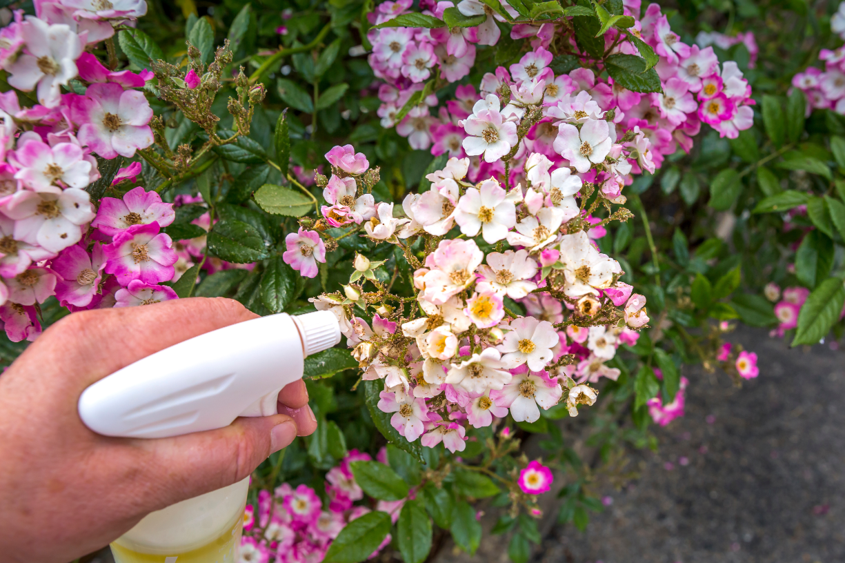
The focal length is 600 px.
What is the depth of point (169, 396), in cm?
22.4
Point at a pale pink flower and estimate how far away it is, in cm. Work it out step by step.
Position in the image: (45, 60)
Opposite edges: (38, 101), (54, 25)
Size in pixels = √((54 - 38)² + (101 - 25)²) = 78 px
Physical size ≈ 3.1 cm
Depth = focal length × physical size / size in pixels = 600 × 3.1 / 78 = 23.8 cm
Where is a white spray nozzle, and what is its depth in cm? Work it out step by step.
Position in the image: (207, 377)
Opposite edges: (83, 420), (340, 331)
Size in pixels = √((340 - 83)² + (420 - 331)²) = 272 px
Physical size ≈ 10.3 cm
Depth = focal length × physical size / size in pixels = 600 × 10.3 / 272 = 22.7 cm
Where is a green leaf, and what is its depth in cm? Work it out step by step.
Position in the image: (385, 421)
Opposite edges: (363, 382), (420, 461)
Size in pixels = √((420 - 363)² + (461 - 382)²) = 97 px
Physical size ≈ 5.1 cm
Depth = focal length × physical size / size in pixels = 600 × 5.1 / 97 = 31.5 cm
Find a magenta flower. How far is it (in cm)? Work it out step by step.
Position in the image: (112, 120)
Opposite edges: (72, 99), (152, 141)
Size in pixels = √((152 - 72)² + (141 - 99)²) = 90 px
Physical size ≈ 4.0 cm
Depth = focal length × physical size / size in pixels = 600 × 4.0 / 90 = 26.7 cm
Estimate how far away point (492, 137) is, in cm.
29.4
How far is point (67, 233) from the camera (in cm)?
24.0
